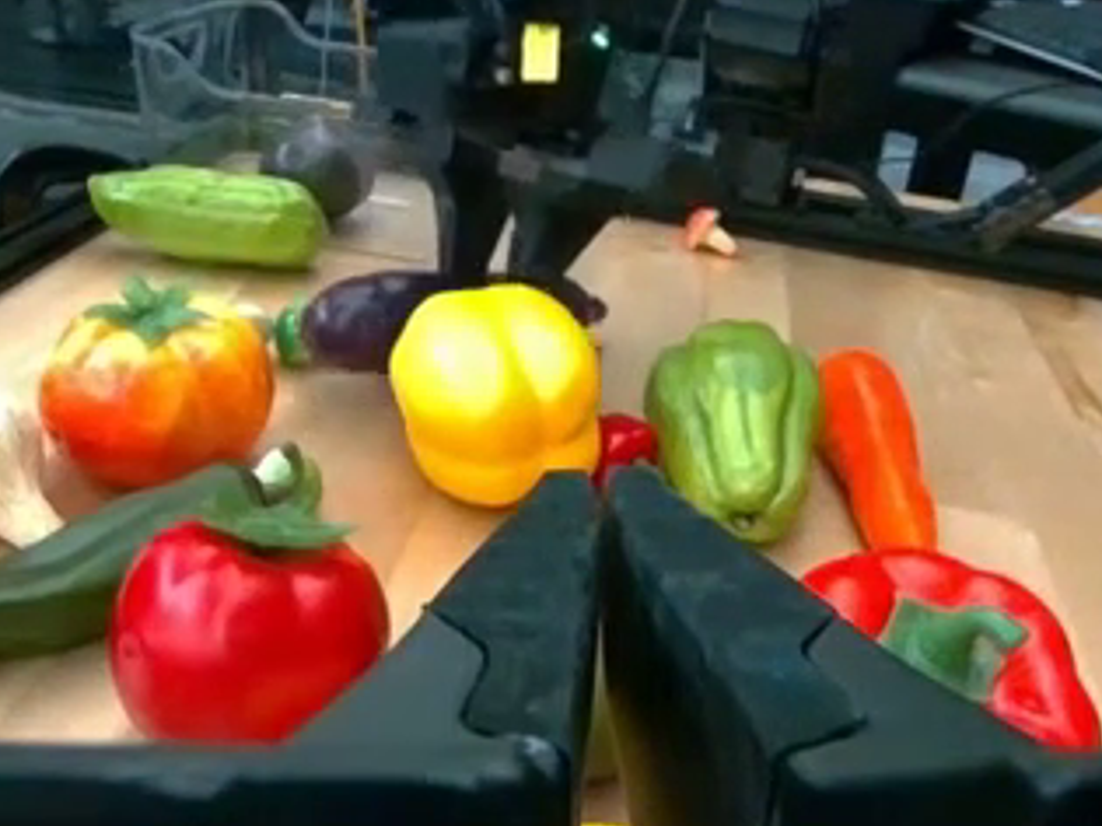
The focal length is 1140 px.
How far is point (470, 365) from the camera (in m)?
0.41
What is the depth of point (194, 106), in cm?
63.8
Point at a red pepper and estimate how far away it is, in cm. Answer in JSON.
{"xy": [946, 614], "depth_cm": 27.0}
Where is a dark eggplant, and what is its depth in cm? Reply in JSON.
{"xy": [337, 334], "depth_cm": 48.4}
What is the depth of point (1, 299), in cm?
54.9
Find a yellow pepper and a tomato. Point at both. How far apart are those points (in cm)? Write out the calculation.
Yellow pepper: at (495, 358), depth: about 40.8 cm
Tomato: at (159, 362), depth: about 39.1 cm
Offset across the image: about 11.6 cm
Depth offset = 40.8 - 39.1 = 1.7 cm
Straight-line distance = sqrt(offset across the image^2 + depth offset^2) = sqrt(11.6^2 + 1.7^2) = 11.7 cm
